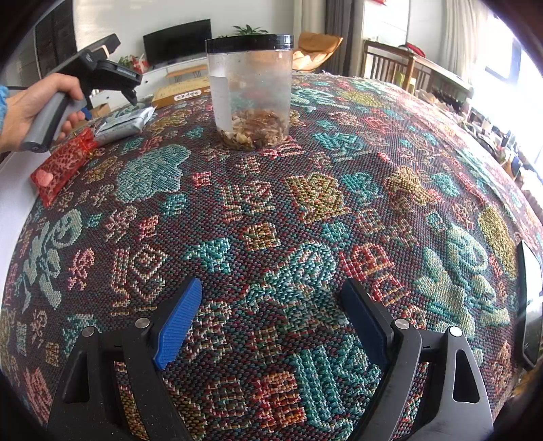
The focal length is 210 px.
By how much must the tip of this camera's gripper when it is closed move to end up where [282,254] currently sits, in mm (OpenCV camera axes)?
(8, -18, 1)

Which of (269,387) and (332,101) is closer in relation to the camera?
(269,387)

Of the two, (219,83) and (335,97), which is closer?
(219,83)

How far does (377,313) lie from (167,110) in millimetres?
404

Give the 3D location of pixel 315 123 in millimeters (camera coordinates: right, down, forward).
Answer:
(61, -130, 244)

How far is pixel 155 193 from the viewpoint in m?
0.169

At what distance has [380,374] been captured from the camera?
0.262 ft

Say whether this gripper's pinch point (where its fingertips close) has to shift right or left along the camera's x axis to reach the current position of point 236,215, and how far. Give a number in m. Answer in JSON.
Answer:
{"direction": "left", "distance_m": 0.025}

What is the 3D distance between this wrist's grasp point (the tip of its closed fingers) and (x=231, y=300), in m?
0.028

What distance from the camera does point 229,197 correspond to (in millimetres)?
163

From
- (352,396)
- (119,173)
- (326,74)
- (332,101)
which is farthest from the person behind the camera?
(326,74)

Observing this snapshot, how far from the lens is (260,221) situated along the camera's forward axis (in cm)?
14.6

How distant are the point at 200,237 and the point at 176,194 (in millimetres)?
55

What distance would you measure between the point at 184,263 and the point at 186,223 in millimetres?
34

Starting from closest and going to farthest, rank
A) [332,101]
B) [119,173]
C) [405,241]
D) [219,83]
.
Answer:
[405,241] < [219,83] < [119,173] < [332,101]

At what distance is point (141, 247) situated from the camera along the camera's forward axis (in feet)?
0.440

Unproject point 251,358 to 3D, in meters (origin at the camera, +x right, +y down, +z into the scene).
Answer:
(-0.009, 0.069, 0.092)

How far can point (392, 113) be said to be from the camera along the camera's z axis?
0.297 m

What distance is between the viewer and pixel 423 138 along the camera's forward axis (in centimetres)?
24.6

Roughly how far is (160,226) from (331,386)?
0.508ft

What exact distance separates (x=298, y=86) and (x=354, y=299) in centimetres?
41.6

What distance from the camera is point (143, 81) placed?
1.816 m

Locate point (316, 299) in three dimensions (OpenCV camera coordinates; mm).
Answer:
(27, 42, 112)

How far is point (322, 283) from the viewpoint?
0.117 meters

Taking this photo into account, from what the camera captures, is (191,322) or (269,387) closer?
(269,387)

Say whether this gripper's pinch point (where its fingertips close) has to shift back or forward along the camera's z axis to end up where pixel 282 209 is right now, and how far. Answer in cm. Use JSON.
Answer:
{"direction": "forward", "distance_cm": 2.3}

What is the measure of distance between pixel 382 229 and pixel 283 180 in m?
0.089
